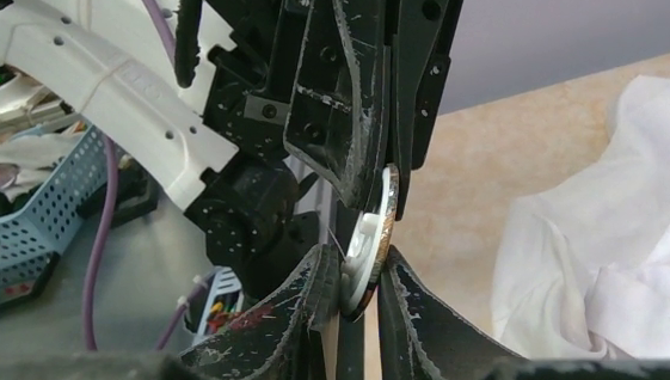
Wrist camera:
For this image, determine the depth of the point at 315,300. 10.1 cm
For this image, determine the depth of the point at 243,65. 31.8 cm
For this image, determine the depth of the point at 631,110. 47.1 cm
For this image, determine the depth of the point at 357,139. 14.7 cm
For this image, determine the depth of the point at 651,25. 64.6 cm
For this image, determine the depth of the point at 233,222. 41.7 cm
